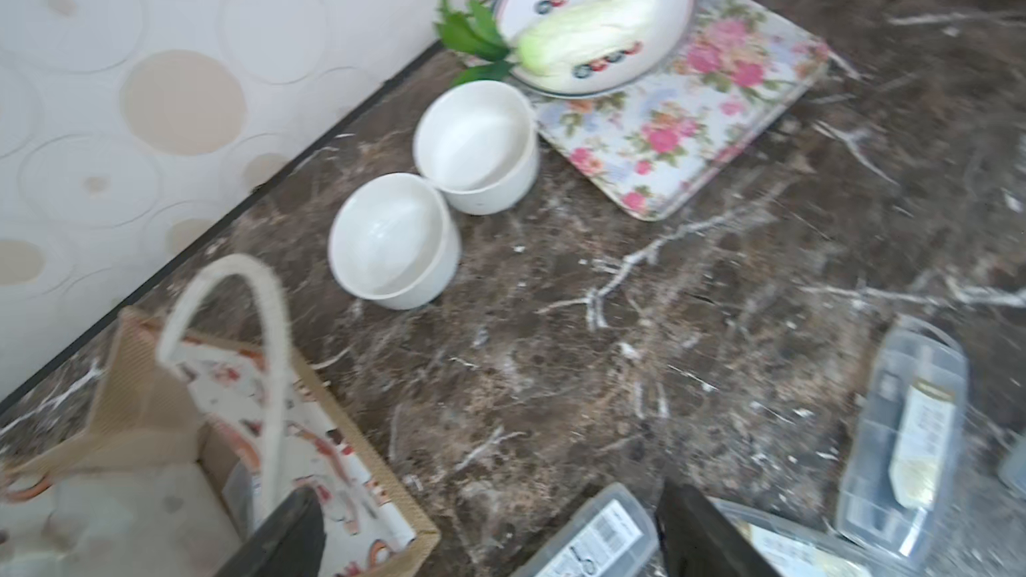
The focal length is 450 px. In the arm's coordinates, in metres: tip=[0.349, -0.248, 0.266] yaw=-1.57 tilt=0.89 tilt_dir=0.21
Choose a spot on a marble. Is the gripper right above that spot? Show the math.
Marble: at (627, 350)
Spot straight below the gripper: (582, 474)
Error right in the image ≈ 0.040 m
Error up in the image ≈ 0.081 m
Image right, in the arm's axes = (cos(yaw), sin(yaw)) = (cos(-1.57), sin(-1.57)) = (0.001, -1.000)
Image up, in the arm's axes = (-sin(yaw), cos(yaw)) = (1.000, 0.001)
Move = error right × image right + error up × image up = 0.040 × (0.001, -1.000) + 0.081 × (1.000, 0.001) = (0.081, -0.040) m
Goal = tip + move = (0.349, -0.248) + (0.081, -0.040) = (0.430, -0.288) m
Distance to move = √(0.081² + (-0.040)²) = 0.090 m
Lined up (within 0.02 m)? 0.090 ≥ 0.02, so no
